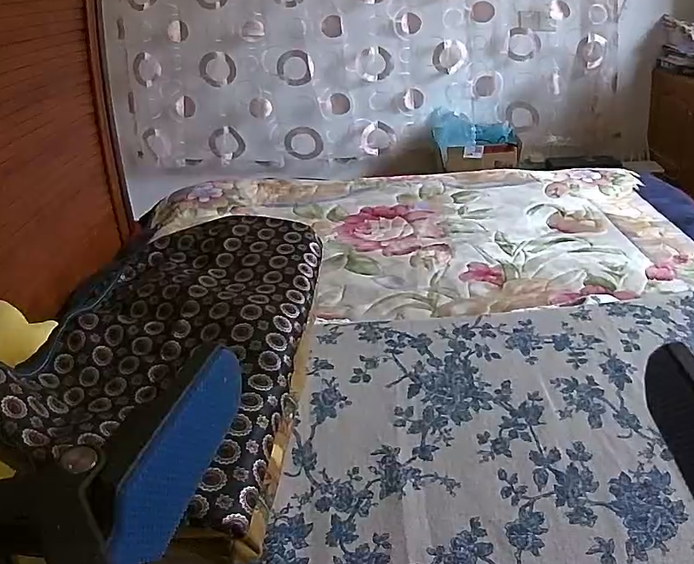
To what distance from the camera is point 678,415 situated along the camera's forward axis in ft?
0.28

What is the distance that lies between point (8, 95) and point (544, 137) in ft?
6.35

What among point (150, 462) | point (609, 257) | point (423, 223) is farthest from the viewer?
point (423, 223)

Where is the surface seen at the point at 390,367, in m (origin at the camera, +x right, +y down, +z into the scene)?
(0.032, 0.065, 0.400)

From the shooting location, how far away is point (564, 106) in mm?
1977

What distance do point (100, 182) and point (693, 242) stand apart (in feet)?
4.43

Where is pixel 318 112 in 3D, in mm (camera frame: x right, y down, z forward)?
(-124, -653, 2013)

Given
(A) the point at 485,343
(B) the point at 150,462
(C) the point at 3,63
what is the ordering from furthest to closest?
(C) the point at 3,63 → (A) the point at 485,343 → (B) the point at 150,462

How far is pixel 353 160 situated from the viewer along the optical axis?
209.8 centimetres

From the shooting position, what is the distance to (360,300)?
890 mm

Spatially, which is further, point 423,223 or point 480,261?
point 423,223

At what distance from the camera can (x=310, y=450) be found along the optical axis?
335 millimetres

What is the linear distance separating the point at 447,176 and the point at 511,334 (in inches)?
42.79

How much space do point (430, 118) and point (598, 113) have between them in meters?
0.73

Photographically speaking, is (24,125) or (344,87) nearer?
(24,125)

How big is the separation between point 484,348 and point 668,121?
200.4cm

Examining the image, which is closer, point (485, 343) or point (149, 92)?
point (485, 343)

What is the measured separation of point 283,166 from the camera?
211.1 cm

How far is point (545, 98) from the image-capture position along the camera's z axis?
1.96 m

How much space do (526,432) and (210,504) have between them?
0.20 metres

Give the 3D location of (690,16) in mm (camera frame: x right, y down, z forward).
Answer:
(1479, -1143, 1762)

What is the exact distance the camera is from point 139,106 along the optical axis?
2002mm

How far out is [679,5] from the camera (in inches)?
68.69
